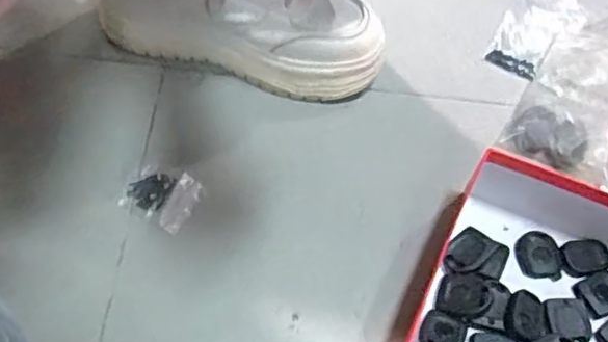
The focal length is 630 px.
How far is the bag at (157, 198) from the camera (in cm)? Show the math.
Edge pixels: (130, 181), (190, 217)
True size ≈ 5.5 cm
Size in pixels = √((190 − 130)² + (217 − 181)²) = 70 px
Distance from the camera = focal length × true size / size in pixels = 630 × 5.5 / 70 = 49.5 cm
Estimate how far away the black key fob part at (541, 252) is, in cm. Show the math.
Edge pixels: (538, 230), (538, 279)
True size ≈ 3.7 cm
Size in pixels = 279 − 230 = 49 px
Distance from the camera = focal length × true size / size in pixels = 630 × 3.7 / 49 = 47.6 cm
